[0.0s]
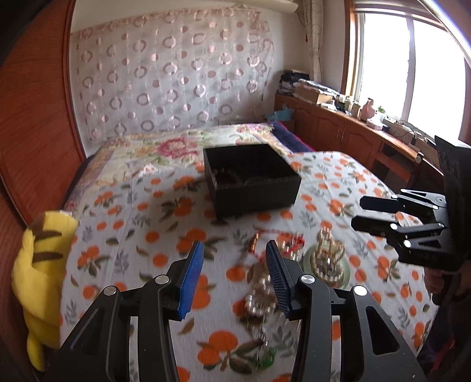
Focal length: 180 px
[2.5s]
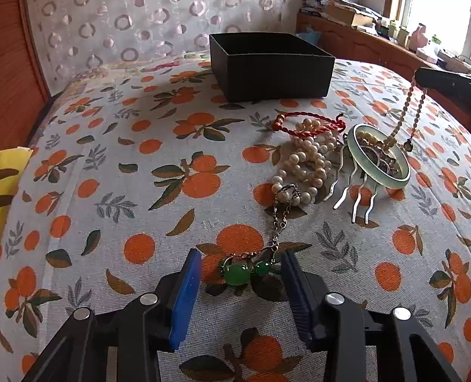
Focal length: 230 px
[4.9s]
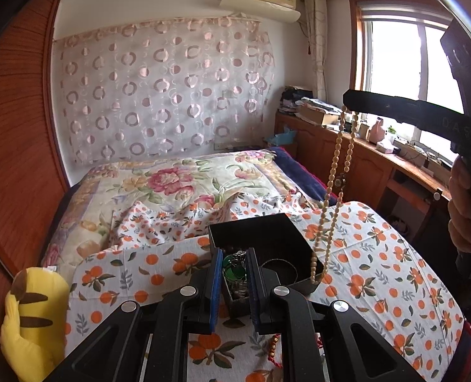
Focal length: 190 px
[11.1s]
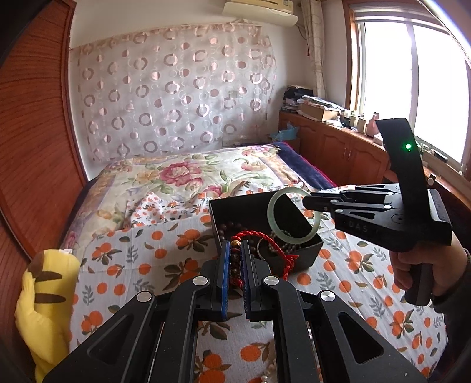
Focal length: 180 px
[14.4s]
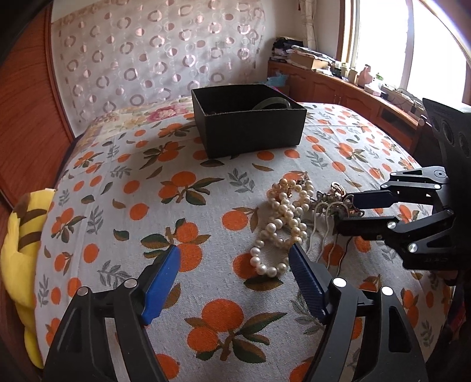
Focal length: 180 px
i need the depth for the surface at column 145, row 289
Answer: approx. 7 centimeters
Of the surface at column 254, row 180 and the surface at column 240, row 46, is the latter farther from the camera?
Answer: yes
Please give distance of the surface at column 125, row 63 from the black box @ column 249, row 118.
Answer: approx. 201 centimeters
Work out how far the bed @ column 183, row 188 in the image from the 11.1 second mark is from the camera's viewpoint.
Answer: approx. 94 centimeters
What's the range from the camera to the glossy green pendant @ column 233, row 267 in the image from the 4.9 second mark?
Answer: approx. 12 centimeters
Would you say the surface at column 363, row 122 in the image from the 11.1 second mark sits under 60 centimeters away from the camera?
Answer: no
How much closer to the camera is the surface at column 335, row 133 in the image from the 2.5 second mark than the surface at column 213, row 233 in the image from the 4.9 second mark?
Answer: 8 centimeters
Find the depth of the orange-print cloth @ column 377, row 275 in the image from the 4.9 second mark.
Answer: approx. 25 centimeters
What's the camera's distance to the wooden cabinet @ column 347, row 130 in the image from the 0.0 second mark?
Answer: approx. 123 centimeters
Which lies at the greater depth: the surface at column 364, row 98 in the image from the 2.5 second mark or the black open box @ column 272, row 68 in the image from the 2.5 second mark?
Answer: the surface at column 364, row 98 in the image from the 2.5 second mark
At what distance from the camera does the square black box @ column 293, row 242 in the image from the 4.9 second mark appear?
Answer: approx. 28 centimeters
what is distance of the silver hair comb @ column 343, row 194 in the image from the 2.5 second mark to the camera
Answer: approx. 16 centimeters
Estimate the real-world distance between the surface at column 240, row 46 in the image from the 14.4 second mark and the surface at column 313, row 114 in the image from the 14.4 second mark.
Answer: approx. 195 centimeters
